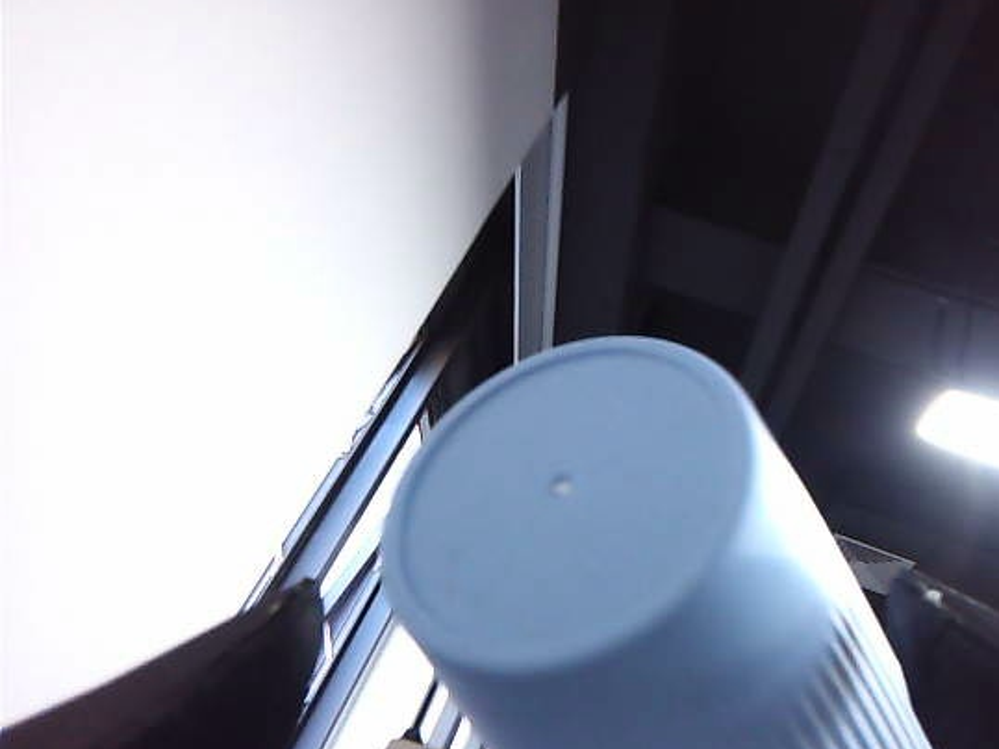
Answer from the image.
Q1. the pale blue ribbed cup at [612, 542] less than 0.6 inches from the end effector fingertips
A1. no

